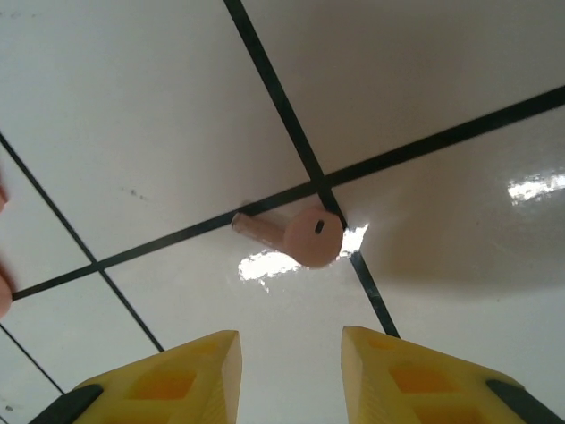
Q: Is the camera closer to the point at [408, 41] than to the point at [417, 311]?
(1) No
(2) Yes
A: (2) Yes
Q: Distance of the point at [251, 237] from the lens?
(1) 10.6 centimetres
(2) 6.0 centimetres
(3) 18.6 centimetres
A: (1) 10.6 centimetres
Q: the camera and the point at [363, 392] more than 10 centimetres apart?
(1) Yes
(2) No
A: (2) No
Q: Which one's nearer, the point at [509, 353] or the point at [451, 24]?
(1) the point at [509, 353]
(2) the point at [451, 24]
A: (2) the point at [451, 24]
